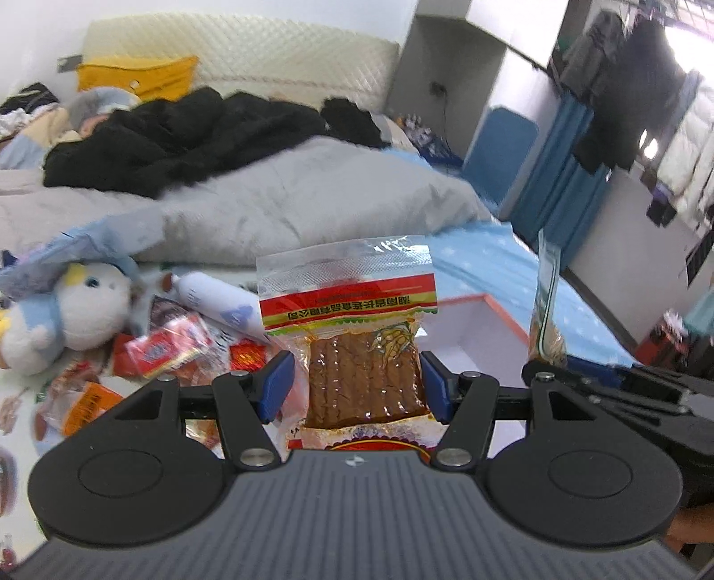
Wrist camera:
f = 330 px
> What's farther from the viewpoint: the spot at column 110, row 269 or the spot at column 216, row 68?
The spot at column 216, row 68
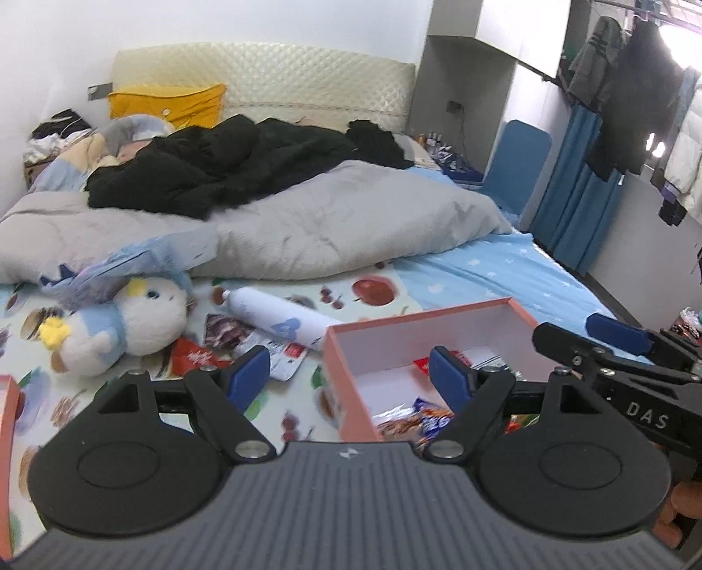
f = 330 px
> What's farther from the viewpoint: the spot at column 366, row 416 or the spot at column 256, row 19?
The spot at column 256, row 19
